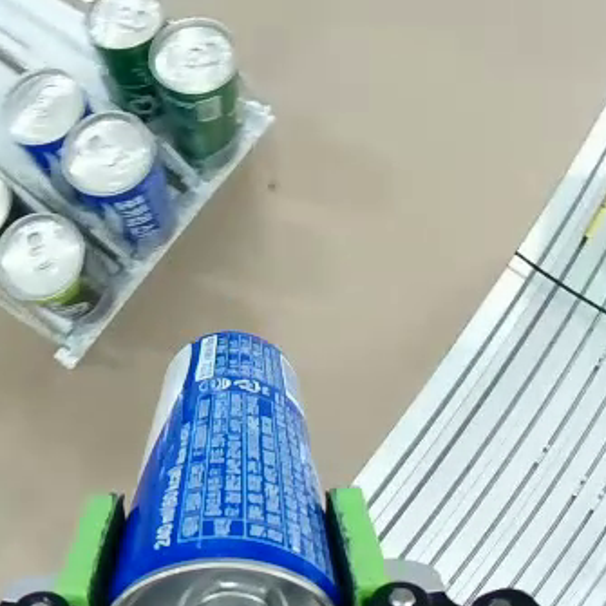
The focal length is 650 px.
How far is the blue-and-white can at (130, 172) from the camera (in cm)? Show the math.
Actual size ≈ 5.0 cm
Endpoints: (95, 208), (156, 147)
Apparent size = √((156 − 95)² + (208 − 147)²) = 86 px
Depth = focal length × actual size / apparent size = 650 × 5.0 / 86 = 37.8 cm
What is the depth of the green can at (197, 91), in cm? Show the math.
Actual size ≈ 4.6 cm
Endpoints: (162, 98), (239, 83)
Apparent size = √((239 − 162)² + (98 − 83)²) = 78 px
Depth = focal length × actual size / apparent size = 650 × 4.6 / 78 = 38.3 cm
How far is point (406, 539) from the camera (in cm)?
59.4
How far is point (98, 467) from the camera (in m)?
0.474
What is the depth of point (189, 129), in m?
0.413
